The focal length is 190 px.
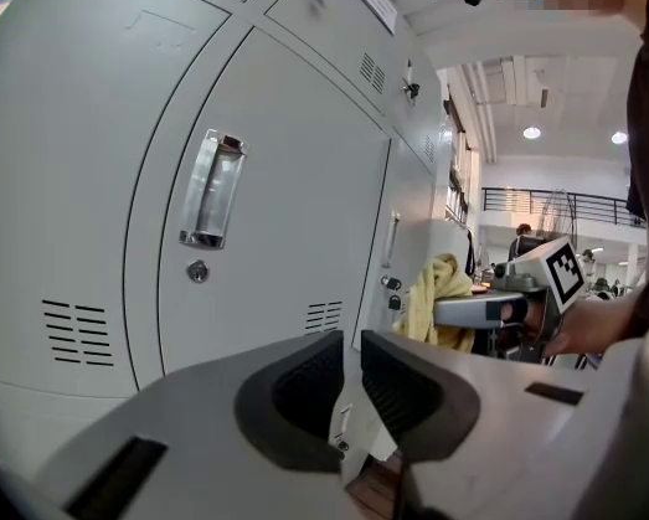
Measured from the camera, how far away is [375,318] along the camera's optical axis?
38.5 cm

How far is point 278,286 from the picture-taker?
8.98 inches

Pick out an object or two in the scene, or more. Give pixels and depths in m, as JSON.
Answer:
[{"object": "cloth", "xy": [433, 298], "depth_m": 0.155}]

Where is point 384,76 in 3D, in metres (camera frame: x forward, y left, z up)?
(0.263, -0.110, 0.373)

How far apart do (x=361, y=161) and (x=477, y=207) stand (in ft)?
19.989

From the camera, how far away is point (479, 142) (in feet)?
12.365

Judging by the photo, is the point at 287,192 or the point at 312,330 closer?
the point at 287,192

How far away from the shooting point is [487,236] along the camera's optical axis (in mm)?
4672

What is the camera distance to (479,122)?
3.156m

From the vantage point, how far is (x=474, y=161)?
4.192 m

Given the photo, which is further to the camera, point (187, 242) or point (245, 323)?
point (245, 323)

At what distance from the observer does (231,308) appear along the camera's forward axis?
0.197 metres

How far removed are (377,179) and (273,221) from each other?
0.689 ft

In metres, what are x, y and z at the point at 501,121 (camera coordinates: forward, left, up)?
(2.794, -4.610, 3.632)

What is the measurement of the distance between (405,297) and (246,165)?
0.466m

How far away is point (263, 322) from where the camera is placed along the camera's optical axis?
8.81 inches

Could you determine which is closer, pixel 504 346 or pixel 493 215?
pixel 504 346

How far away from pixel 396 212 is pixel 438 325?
0.888 feet
